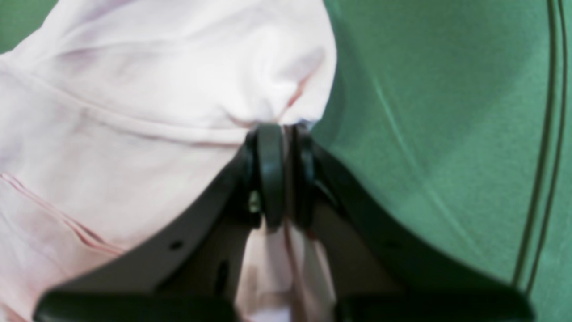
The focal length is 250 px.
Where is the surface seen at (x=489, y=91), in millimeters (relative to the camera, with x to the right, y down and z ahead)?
(92, -32, 110)

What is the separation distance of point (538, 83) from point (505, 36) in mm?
26

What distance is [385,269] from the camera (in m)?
0.051

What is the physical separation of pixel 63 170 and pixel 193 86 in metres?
0.086

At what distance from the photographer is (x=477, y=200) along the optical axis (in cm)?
10.9

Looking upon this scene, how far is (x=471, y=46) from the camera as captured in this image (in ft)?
0.367

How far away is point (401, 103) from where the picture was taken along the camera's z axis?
0.378 ft

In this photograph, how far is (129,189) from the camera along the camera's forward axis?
129 millimetres

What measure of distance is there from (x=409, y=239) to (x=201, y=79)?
0.117 meters

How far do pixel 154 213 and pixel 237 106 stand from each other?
2.73 inches

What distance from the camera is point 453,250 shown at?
0.109 metres

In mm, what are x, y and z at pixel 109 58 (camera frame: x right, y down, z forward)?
(-96, -56, 132)

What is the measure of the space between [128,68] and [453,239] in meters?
0.183

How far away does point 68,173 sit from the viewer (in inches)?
5.23

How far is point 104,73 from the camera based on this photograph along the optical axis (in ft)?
0.432

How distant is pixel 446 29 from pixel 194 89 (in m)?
0.126

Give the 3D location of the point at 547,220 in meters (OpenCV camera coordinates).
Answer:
(0.113, 0.026, 0.104)

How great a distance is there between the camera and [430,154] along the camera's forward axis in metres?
0.112
